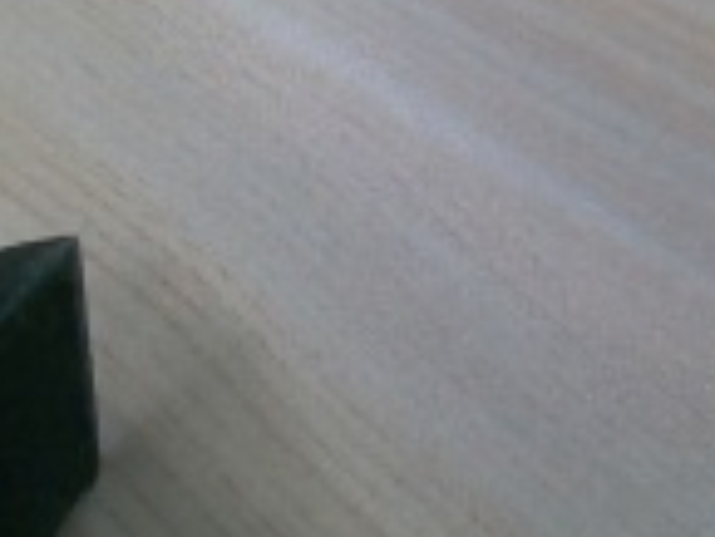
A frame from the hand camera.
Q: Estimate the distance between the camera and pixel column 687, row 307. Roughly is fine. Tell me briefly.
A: 10 cm, roughly.
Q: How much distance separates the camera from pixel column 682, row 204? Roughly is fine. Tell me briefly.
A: Roughly 11 cm from the viewpoint.
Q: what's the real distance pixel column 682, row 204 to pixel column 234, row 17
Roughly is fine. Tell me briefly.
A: Around 5 cm.
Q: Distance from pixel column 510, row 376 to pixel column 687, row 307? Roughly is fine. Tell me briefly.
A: Close to 2 cm.
